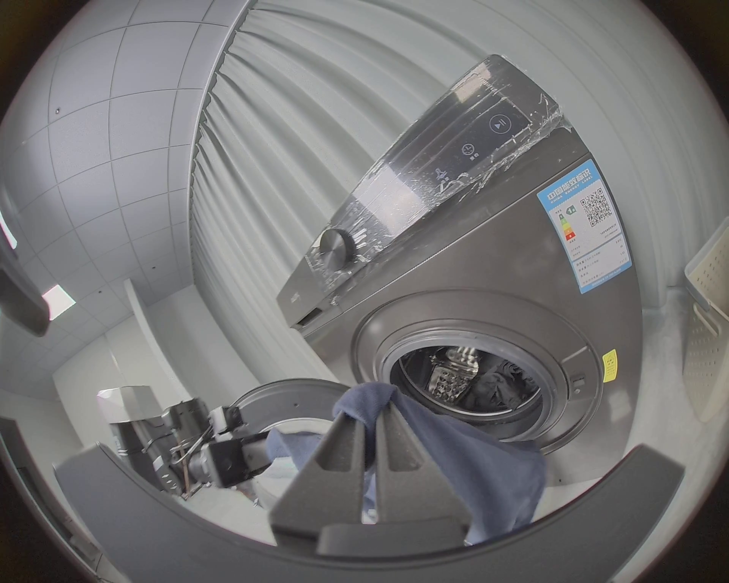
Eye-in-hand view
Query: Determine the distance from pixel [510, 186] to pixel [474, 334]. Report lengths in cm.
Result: Roughly 17.6 cm.
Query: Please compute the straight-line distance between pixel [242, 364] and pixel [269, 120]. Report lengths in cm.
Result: Roughly 336.9 cm.
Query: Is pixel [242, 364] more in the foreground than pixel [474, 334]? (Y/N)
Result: N.
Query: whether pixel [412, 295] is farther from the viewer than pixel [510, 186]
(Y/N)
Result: Y.
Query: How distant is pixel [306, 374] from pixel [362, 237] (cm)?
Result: Roughly 183.6 cm.
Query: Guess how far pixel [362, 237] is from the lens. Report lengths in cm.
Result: Roughly 24.8 cm.
